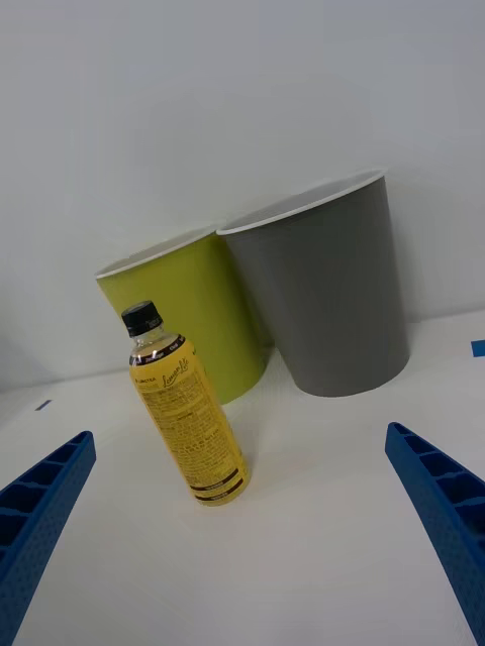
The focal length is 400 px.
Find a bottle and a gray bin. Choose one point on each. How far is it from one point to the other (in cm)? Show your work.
Bottle: pixel (169, 378), depth: about 33.7 cm
Gray bin: pixel (325, 279), depth: about 41.0 cm
Gap across the image: about 17.5 cm
Depth gap = 41.0 - 33.7 = 7.3 cm
Straight-line distance = sqrt(gap across the image^2 + depth gap^2) = sqrt(17.5^2 + 7.3^2) = 19.0 cm
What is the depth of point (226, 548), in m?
0.338
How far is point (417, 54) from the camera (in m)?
0.441
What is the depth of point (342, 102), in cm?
48.6
